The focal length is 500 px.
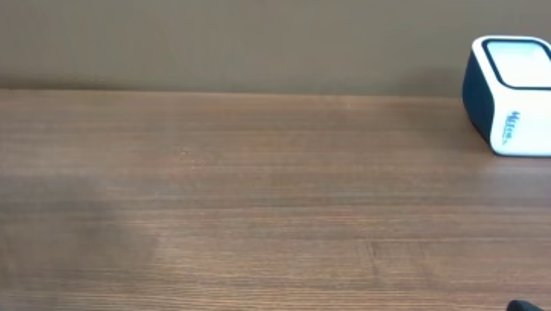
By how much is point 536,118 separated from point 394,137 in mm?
133

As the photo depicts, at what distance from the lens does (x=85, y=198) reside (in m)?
0.42

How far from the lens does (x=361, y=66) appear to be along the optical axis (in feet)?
2.05

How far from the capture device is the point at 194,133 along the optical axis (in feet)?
1.73

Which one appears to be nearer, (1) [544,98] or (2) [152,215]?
(2) [152,215]

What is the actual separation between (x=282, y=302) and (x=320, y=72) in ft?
1.20

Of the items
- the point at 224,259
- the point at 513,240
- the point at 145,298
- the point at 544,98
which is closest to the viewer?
the point at 145,298

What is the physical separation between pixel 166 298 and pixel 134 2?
387mm

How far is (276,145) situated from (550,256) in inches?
10.17

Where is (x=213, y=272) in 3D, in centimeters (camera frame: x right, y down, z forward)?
(-4.4, 8.2, 34.9)

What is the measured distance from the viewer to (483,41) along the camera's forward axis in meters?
0.54

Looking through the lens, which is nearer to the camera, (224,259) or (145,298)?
(145,298)

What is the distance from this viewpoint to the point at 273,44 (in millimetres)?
609

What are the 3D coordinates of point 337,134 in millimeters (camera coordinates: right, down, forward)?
(65, -22, 531)

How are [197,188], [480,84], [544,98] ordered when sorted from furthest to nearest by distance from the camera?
1. [480,84]
2. [544,98]
3. [197,188]

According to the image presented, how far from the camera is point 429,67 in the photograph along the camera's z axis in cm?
62.5

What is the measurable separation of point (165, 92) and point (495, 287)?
43.1 cm

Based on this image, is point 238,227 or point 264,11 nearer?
point 238,227

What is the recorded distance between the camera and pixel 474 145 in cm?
51.9

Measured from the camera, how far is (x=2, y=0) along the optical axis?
577mm

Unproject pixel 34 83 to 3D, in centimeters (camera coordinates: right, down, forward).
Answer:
(-31.6, -9.5, 63.2)

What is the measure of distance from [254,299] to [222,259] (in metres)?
0.04

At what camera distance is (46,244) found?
1.208ft
